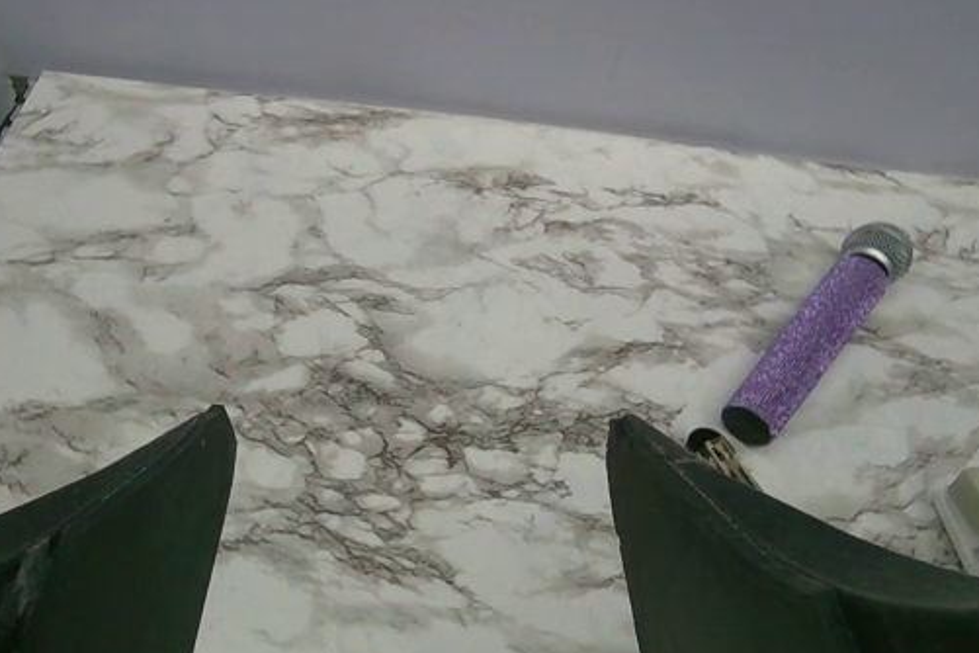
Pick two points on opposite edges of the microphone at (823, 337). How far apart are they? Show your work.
True size ~ 3.8 cm
Opposite edges: (795, 315), (840, 350)
Apparent size = sqrt((840 - 795)**2 + (350 - 315)**2) = 57 px
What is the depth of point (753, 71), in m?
0.64
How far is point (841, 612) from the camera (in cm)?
6.0
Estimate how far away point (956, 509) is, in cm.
47.6
